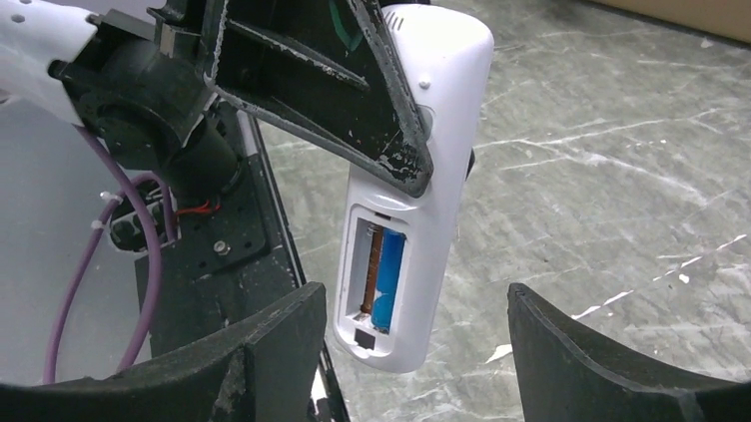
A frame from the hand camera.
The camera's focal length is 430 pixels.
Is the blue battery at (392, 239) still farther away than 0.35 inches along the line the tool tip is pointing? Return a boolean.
True
